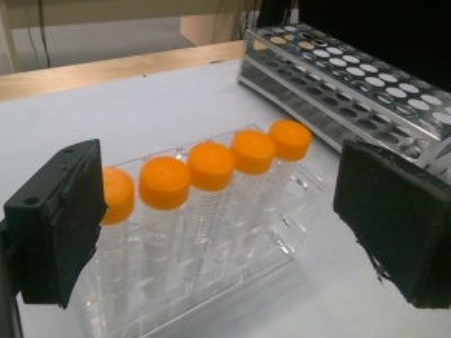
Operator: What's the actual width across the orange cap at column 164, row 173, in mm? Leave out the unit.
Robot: 19
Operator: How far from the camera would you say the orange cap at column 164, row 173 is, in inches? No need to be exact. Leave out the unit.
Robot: 5
